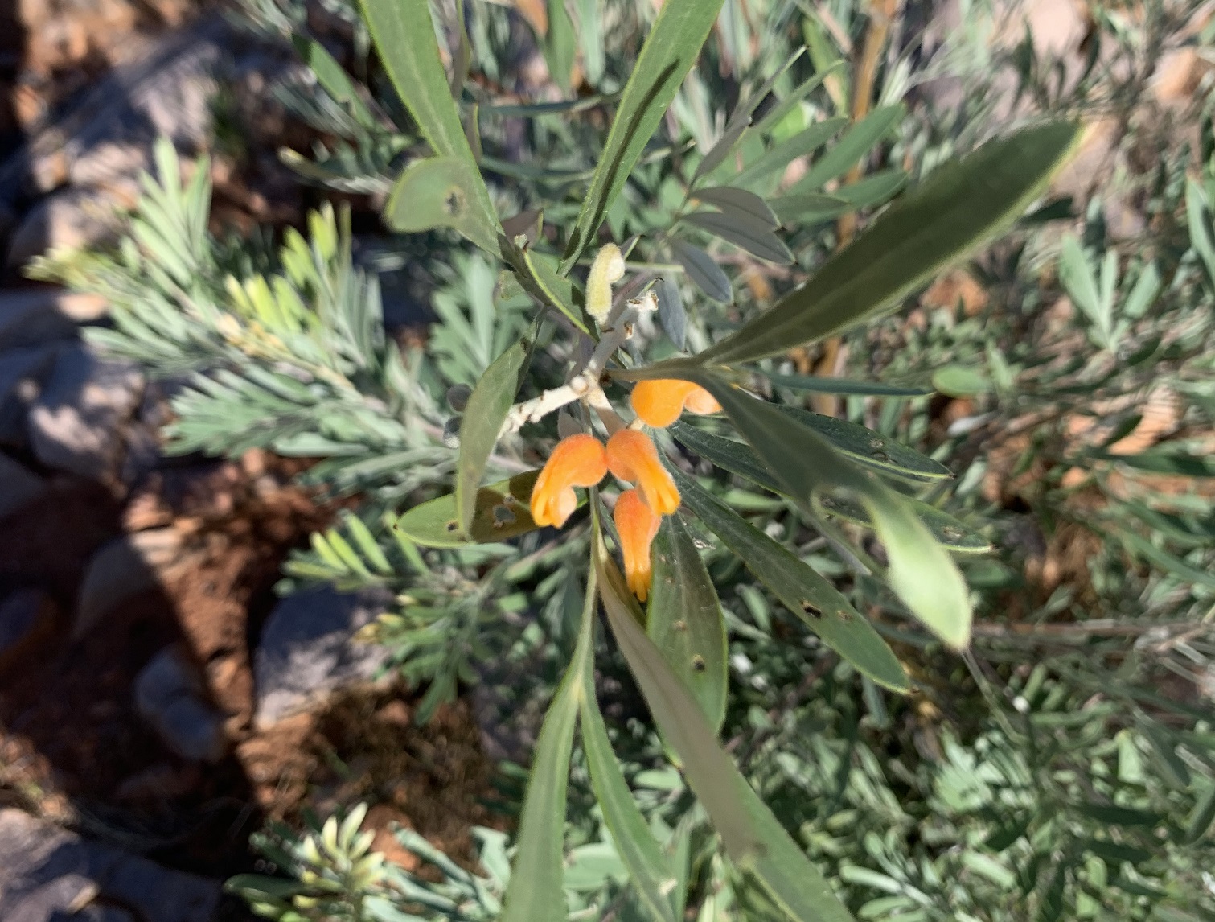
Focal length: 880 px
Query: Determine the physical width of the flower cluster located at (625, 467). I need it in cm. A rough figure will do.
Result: about 3 centimeters
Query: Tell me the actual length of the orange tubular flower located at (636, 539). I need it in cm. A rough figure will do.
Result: about 2 centimeters
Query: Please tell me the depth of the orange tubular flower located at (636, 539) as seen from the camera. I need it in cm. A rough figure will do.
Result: about 17 centimeters
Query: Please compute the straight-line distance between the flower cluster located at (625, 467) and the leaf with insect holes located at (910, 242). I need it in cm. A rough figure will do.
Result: about 6 centimeters
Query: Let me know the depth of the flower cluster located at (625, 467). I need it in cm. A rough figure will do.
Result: about 16 centimeters
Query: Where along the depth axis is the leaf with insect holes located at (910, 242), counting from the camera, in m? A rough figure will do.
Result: about 0.12 meters
